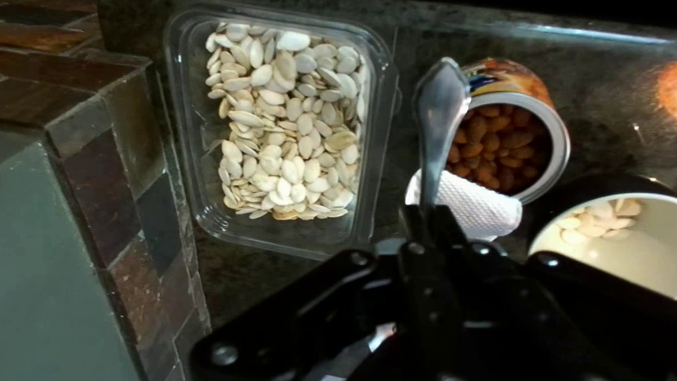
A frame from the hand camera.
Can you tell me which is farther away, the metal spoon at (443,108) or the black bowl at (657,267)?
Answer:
the black bowl
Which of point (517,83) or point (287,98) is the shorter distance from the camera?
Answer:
point (517,83)
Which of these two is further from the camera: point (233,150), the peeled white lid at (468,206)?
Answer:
point (233,150)
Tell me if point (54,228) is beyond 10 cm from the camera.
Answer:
yes
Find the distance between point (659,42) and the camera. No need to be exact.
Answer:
about 25 cm
